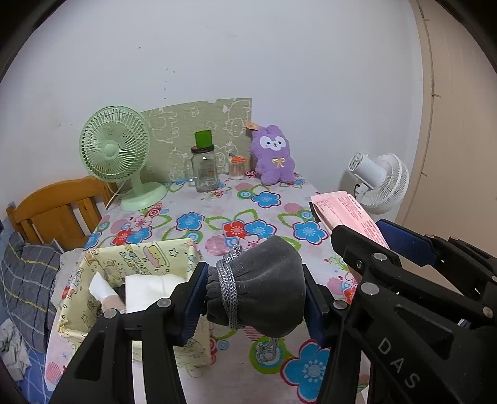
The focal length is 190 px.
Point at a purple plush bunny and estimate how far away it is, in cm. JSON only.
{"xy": [275, 166], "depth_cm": 60.0}
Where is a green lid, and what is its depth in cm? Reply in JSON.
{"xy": [204, 136], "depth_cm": 51.1}
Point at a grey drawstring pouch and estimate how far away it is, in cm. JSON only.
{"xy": [268, 274], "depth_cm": 9.6}
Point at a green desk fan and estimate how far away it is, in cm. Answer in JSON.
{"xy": [114, 139], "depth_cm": 35.7}
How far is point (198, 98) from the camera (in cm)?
55.1
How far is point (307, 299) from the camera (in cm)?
8.6
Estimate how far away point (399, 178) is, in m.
0.573
